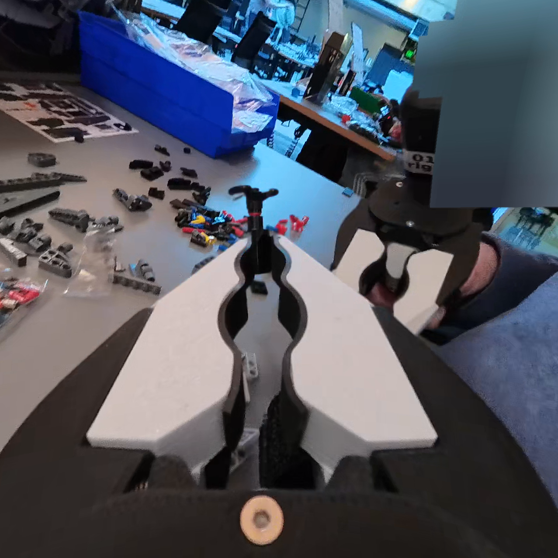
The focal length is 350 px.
point x=70, y=380 depth (from camera) ... 7.3 cm.
point x=185, y=391 depth (from camera) ... 7.2 cm.
point x=414, y=215 depth (from camera) ... 26.1 cm.
point x=123, y=144 depth (from camera) ... 46.4 cm.
point x=196, y=390 depth (from camera) ... 7.2 cm.
